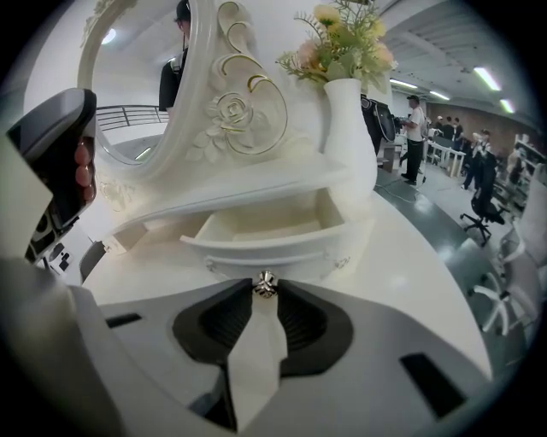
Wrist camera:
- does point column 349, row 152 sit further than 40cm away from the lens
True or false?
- False
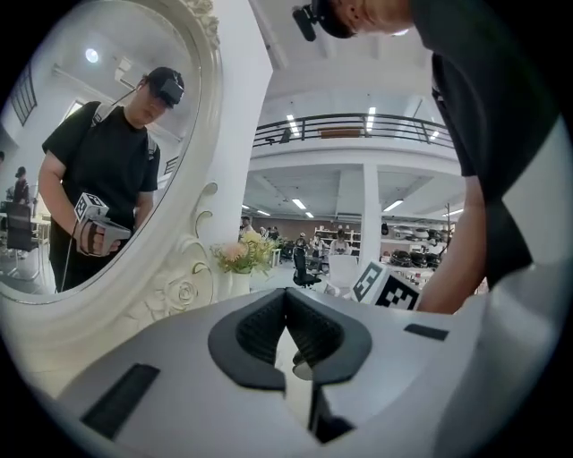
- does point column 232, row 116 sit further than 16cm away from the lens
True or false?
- True
